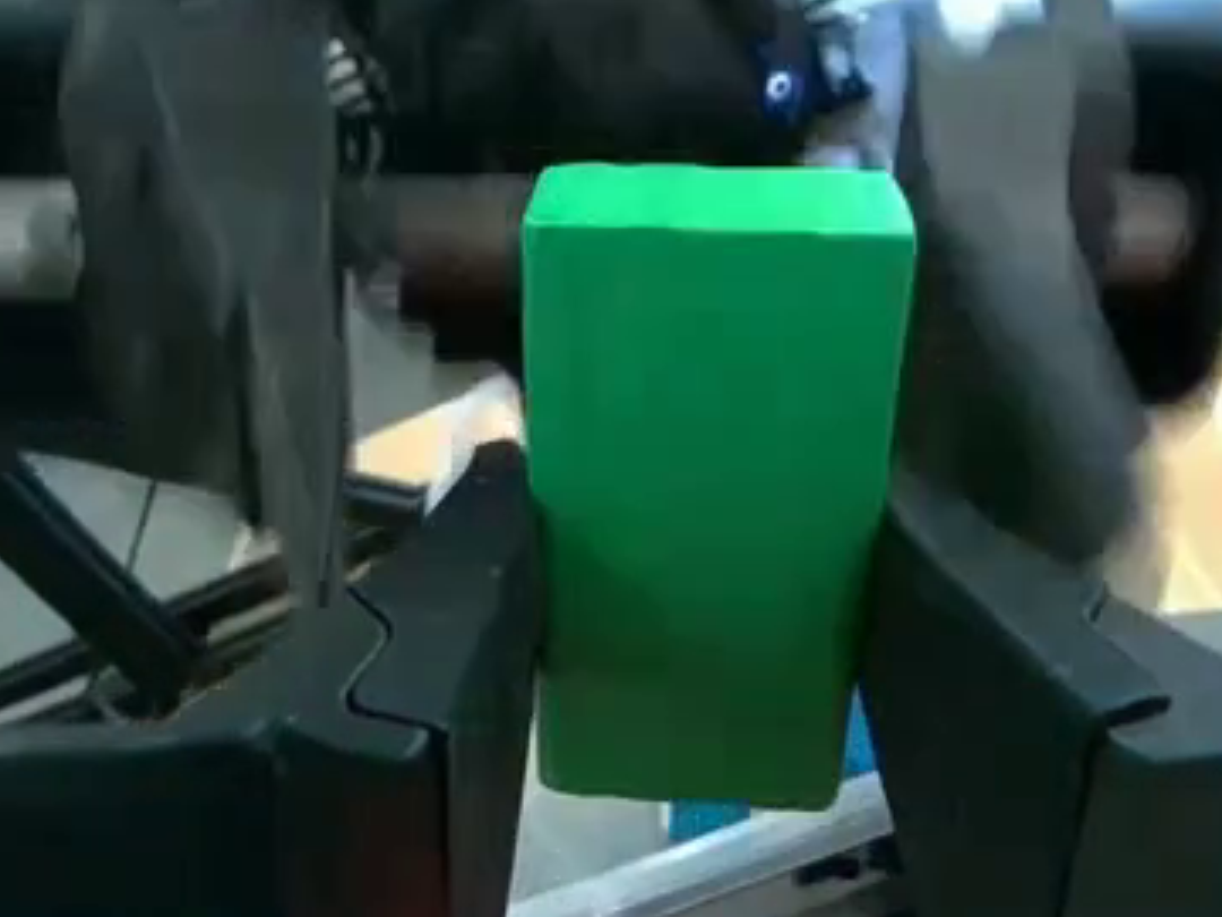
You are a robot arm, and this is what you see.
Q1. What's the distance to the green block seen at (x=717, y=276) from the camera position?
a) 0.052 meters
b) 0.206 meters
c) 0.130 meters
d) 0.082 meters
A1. d

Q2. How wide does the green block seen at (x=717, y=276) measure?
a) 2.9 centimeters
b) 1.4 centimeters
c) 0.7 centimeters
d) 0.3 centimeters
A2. a

